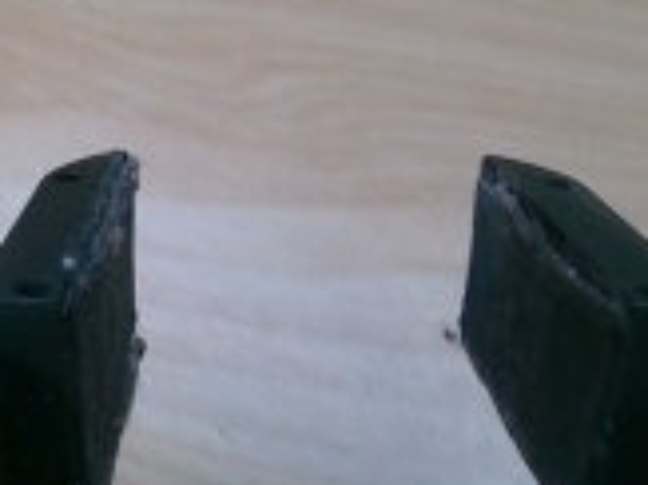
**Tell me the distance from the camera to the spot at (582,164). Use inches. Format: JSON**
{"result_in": 7.5}

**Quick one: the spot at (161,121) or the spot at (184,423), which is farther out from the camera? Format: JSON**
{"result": "spot at (161,121)"}

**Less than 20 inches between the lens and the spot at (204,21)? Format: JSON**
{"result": true}

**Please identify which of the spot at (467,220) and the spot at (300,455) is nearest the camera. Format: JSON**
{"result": "spot at (300,455)"}

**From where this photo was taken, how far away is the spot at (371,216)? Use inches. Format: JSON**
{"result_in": 7.1}

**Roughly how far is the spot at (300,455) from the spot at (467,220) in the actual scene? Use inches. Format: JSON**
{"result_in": 2.4}

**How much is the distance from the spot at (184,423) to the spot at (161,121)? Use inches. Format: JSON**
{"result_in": 2.8}

